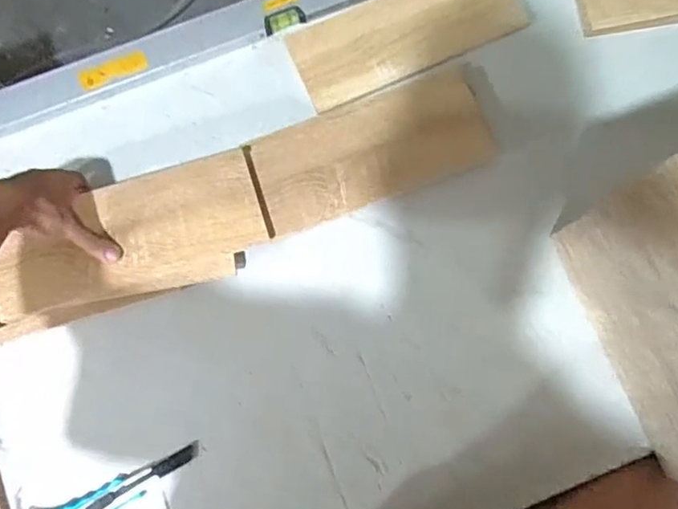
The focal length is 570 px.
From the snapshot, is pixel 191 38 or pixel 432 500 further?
pixel 191 38

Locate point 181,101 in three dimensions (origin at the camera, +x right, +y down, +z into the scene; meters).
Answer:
(-0.203, -0.198, 0.741)

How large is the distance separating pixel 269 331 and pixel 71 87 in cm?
39.7

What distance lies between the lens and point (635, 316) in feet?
1.827

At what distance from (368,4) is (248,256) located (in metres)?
0.354

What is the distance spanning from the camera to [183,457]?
0.667 metres

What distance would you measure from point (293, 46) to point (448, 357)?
1.421ft

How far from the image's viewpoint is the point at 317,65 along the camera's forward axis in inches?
28.59

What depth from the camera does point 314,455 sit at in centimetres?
66.3

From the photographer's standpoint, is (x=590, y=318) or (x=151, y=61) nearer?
(x=590, y=318)

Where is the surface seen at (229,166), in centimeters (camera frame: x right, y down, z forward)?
(-12.7, -10.2, 66.3)

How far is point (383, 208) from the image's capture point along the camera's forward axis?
0.685m

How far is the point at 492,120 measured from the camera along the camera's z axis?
0.685 m

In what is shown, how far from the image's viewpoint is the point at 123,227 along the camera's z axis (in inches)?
25.27

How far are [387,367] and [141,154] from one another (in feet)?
1.343

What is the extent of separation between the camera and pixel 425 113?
685 millimetres

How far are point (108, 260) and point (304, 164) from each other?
0.807 feet

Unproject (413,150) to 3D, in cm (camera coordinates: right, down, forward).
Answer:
(8.9, -12.4, 68.2)

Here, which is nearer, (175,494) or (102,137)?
(175,494)

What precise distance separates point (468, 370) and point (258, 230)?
0.950ft

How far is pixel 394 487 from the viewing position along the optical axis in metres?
0.645
